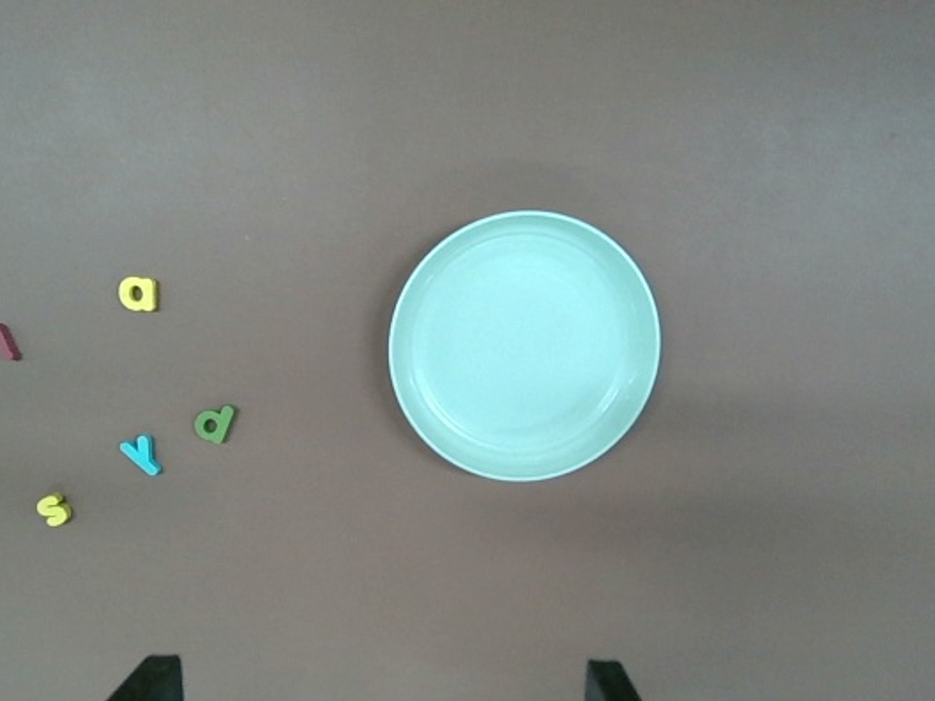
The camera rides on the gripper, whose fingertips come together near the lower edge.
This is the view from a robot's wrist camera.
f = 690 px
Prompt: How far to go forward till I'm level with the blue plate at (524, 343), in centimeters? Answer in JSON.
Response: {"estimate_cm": 36.6}

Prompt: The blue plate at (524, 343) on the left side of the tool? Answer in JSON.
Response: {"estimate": false}

